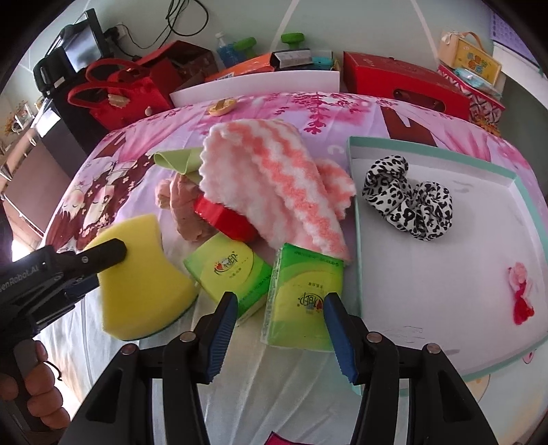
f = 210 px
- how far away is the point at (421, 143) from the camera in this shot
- Estimated at 0.228 metres.
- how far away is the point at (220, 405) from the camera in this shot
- Estimated at 0.117 metres.
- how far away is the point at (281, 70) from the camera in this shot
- Estimated at 0.340 metres.
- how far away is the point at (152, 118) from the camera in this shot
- Estimated at 0.393 metres.
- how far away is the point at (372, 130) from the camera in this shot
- Estimated at 0.250 metres.
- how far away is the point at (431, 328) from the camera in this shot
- Estimated at 0.121 metres.
